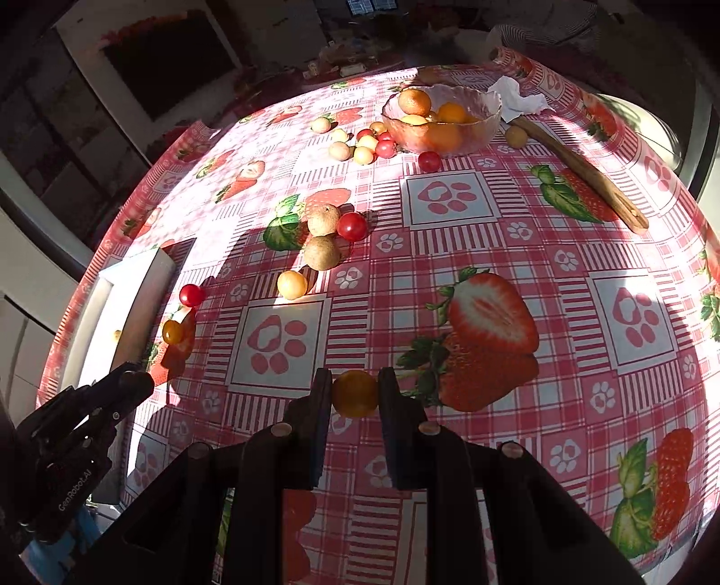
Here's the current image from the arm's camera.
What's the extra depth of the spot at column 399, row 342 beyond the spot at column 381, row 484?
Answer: About 3.7 cm.
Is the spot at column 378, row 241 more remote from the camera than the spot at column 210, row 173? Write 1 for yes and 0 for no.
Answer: 0
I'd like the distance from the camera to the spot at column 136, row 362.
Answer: Roughly 21.2 cm from the viewpoint.
